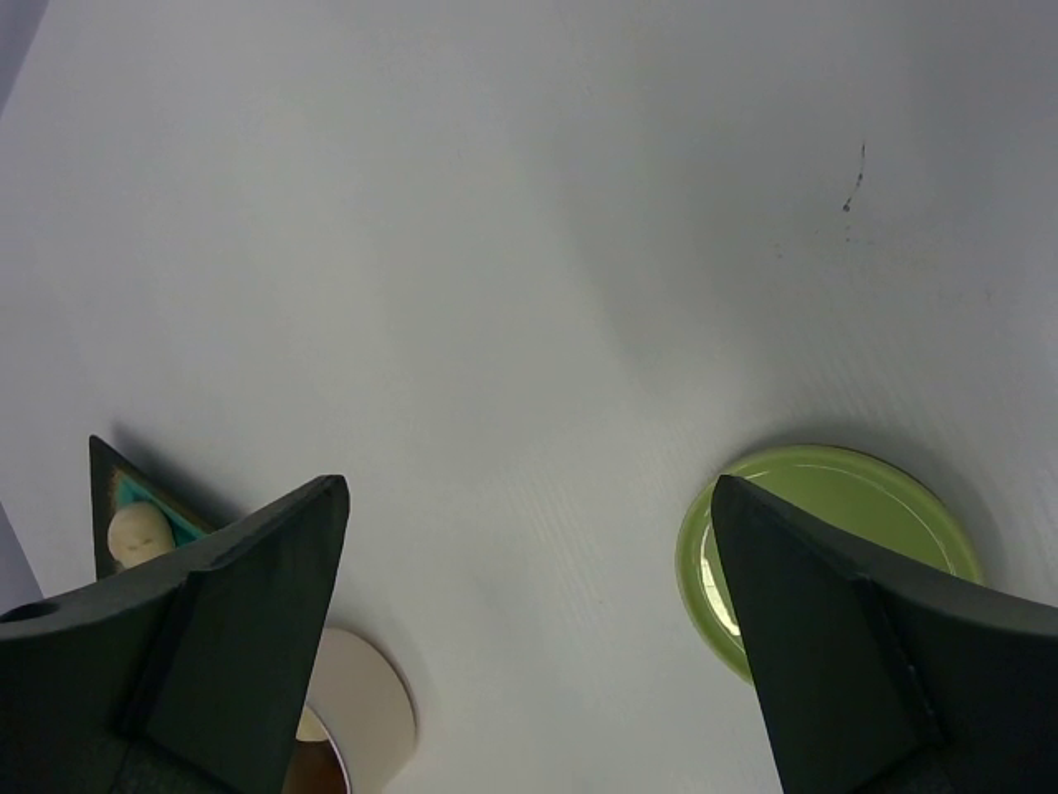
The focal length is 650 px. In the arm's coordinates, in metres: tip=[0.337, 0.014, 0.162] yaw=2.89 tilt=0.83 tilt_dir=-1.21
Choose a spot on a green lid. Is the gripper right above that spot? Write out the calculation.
Green lid: pixel (843, 487)
Going straight down, the gripper lands at: (722, 382)
Offset right in the image: about 0.051 m
Offset up in the image: about -0.034 m
Image right, in the arm's axes = (cos(yaw), sin(yaw)) = (cos(2.89), sin(2.89)) = (-0.969, 0.249)
Image up, in the arm's axes = (-sin(yaw), cos(yaw)) = (-0.249, -0.969)
Move = offset right * image right + offset up * image up = 0.051 * (-0.969, 0.249) + (-0.034) * (-0.249, -0.969) = (-0.041, 0.046) m
Target = tip + move = (0.337, 0.014) + (-0.041, 0.046) = (0.296, 0.060) m
Distance to move = sqrt((-0.041)^2 + 0.046^2) = 0.062 m
Lined up (within 0.02 m)? 0.062 >= 0.02, so no
